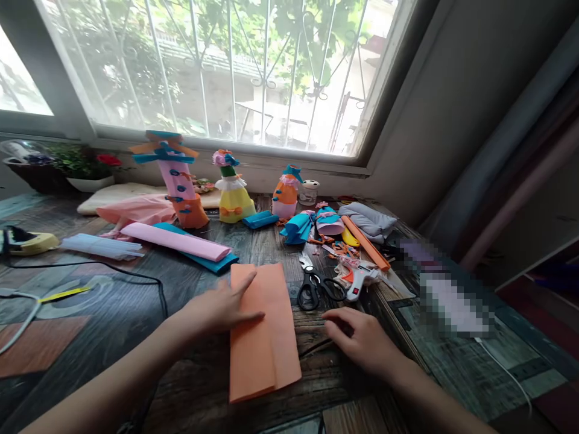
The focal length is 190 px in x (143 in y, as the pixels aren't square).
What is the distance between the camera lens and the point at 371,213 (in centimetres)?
61.0

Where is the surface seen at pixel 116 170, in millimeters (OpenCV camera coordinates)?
(-538, -201, 723)

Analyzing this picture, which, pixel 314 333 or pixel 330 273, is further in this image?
pixel 330 273

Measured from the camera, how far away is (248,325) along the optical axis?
304 millimetres

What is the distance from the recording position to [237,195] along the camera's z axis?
56.2 centimetres

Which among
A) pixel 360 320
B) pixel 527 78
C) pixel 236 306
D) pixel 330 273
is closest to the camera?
pixel 360 320

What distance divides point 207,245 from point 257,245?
114 millimetres

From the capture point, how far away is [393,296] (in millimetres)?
379

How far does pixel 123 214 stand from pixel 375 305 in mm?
636

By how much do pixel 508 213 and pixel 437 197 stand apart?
34.8 cm

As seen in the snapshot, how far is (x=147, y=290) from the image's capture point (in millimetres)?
393

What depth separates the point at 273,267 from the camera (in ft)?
1.463

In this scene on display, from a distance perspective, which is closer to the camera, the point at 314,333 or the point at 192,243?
the point at 314,333

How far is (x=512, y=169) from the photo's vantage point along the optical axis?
1.798 ft

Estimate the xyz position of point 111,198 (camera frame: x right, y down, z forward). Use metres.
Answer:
(-0.506, -0.075, 0.665)

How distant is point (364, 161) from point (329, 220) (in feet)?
1.465

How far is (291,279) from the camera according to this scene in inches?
16.34

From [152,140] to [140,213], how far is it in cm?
24.8

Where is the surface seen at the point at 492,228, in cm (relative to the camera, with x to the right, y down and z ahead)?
(85.8, 6.8, 65.1)

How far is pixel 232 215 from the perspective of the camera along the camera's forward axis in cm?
57.7

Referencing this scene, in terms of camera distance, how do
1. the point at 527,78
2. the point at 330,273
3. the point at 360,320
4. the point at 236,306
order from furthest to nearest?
the point at 527,78 → the point at 330,273 → the point at 236,306 → the point at 360,320

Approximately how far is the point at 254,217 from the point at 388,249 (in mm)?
418

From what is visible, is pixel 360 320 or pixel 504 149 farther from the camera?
pixel 504 149
